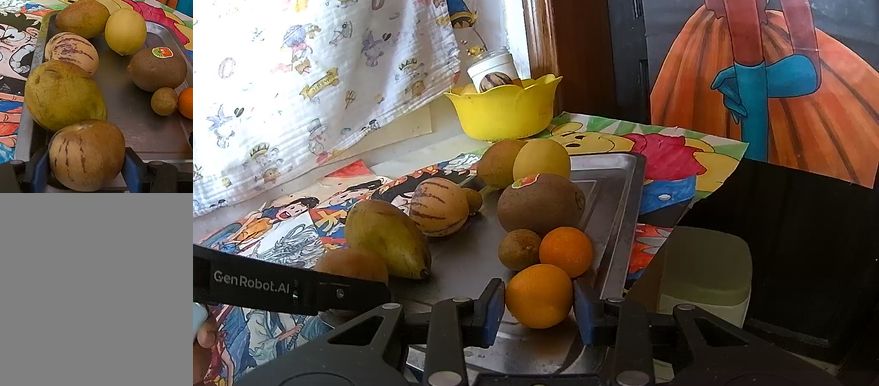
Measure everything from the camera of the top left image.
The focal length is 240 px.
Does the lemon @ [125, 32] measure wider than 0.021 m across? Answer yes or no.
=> Yes
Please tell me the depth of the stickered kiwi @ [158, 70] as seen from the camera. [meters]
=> 0.233 m
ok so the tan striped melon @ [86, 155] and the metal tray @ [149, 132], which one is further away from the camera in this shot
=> The metal tray
